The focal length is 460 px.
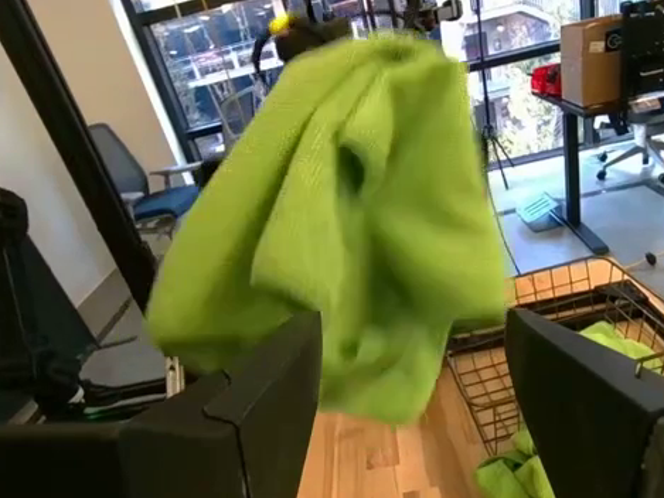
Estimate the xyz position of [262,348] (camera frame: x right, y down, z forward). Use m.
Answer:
(-0.012, 0.018, 0.083)

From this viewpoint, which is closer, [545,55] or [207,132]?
[545,55]

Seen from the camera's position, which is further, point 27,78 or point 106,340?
point 106,340

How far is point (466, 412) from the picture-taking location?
61.8cm

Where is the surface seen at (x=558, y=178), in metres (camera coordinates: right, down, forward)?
(1.647, -0.510, 3.185)

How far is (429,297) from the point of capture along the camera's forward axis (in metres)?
0.179

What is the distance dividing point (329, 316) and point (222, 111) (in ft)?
10.287

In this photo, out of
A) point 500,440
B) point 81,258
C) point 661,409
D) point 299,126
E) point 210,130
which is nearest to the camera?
point 661,409

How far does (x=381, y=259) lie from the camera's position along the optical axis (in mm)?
188

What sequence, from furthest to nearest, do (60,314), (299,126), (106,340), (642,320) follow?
1. (106,340)
2. (60,314)
3. (642,320)
4. (299,126)

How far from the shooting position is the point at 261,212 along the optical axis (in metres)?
0.169

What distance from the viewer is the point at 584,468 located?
0.070m

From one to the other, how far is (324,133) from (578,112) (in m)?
2.380

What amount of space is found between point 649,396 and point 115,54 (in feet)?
12.558

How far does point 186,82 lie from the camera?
143.14 inches

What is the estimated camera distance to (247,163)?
0.569 ft

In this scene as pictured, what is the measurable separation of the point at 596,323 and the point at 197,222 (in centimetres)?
71.6

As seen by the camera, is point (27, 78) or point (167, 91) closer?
point (27, 78)

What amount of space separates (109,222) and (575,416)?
666mm

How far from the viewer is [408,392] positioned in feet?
0.600

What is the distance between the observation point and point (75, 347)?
2756mm

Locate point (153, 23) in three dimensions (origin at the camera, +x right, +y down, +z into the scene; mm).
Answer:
(-1294, -1651, 3474)

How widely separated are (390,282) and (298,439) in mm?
111
